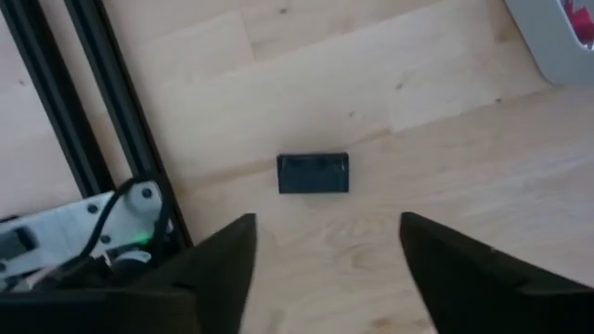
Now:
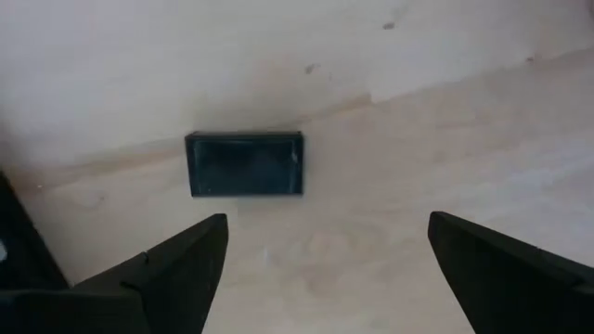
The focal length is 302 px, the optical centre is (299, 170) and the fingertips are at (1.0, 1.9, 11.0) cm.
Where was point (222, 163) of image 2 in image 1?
[298, 173]
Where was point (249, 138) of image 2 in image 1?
[315, 156]
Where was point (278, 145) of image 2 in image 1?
[333, 160]
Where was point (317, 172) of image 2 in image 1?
[359, 177]
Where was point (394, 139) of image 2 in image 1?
[410, 156]
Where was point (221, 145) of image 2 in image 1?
[298, 160]
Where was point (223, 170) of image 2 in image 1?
[299, 176]
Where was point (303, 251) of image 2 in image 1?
[348, 231]
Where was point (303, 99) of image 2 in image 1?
[347, 132]
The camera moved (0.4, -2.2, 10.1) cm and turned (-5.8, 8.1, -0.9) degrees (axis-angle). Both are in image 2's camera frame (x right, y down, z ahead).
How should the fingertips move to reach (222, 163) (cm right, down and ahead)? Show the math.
In image 1: (298, 173)
Lens distortion: small
Corrected for the turn = (298, 173) rotated by (5.8, -8.1, 0.9) degrees = (255, 142)
Shift in x = 255 - 222 = 33 px
Pixels from centre = 255 - 299 = -44 px
Depth = (focal length * move right - pixels from centre * move ahead) / shift = (302 * 0.4 - (-44) * 10.1) / 33 = (120.8 - (-444.4)) / 33 = 565.2 / 33 = 17.1 cm
Right of the camera = (x - centre x) * depth / focal length = (222 - 299) * 17.1 / 302 = -4.4 cm
Down from the camera = (y - centre y) * depth / focal length = (163 - 170) * 17.1 / 302 = -0.4 cm
From the fingertips = (right, down, depth) - fingertips = (-4.4, -0.4, 17.1) - (1.0, 1.9, 11.0) = (-5.4, -2.3, 6.1) cm
Between the fingers? no
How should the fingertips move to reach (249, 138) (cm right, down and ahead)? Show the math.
In image 1: (315, 156)
Lens distortion: small
Corrected for the turn = (315, 156) rotated by (5.8, -8.1, 0.9) degrees = (273, 125)
Shift in x = 273 - 249 = 24 px
Pixels from centre = 273 - 299 = -26 px
Depth = (focal length * move right - pixels from centre * move ahead) / shift = (302 * 0.4 - (-26) * 10.1) / 24 = (120.8 - (-262.6)) / 24 = 383.4 / 24 = 16.0 cm
Right of the camera = (x - centre x) * depth / focal length = (249 - 299) * 16.0 / 302 = -2.6 cm
Down from the camera = (y - centre y) * depth / focal length = (138 - 170) * 16.0 / 302 = -1.7 cm
From the fingertips = (right, down, depth) - fingertips = (-2.6, -1.7, 16.0) - (1.0, 1.9, 11.0) = (-3.6, -3.6, 5.0) cm
Between the fingers? no
